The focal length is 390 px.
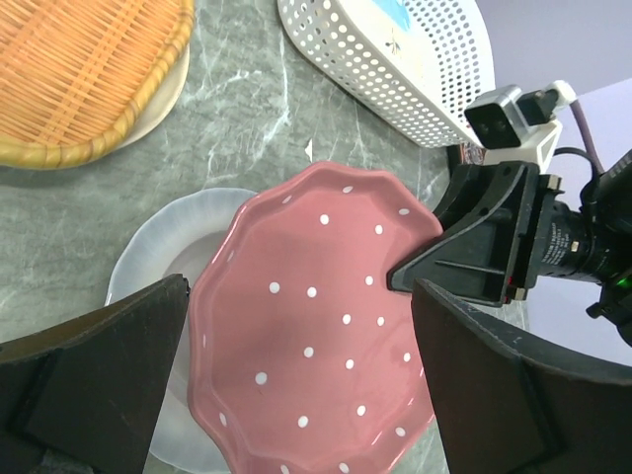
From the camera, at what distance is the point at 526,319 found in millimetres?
754

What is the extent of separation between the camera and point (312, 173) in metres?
0.211

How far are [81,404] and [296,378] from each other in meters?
0.155

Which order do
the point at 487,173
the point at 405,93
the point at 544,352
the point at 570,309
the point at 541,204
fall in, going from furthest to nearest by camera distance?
the point at 570,309
the point at 405,93
the point at 487,173
the point at 541,204
the point at 544,352

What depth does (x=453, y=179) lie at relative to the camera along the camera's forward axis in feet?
1.019

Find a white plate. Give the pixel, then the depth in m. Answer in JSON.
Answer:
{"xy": [148, 259], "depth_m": 0.221}

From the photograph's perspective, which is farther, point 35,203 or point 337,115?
point 337,115

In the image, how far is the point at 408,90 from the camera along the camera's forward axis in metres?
0.392

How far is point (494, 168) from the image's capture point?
0.286 meters

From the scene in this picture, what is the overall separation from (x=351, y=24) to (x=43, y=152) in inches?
9.93

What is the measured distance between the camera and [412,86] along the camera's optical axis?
375mm

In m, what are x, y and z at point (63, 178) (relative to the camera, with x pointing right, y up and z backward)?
(-0.149, 0.036, -0.227)

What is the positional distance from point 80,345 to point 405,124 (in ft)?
1.474

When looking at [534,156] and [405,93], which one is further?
[405,93]

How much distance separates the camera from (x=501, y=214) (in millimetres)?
256

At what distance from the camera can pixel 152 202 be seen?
10.38 inches

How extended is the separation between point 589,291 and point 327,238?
729 mm

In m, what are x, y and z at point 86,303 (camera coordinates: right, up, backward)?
(-0.135, -0.038, -0.226)
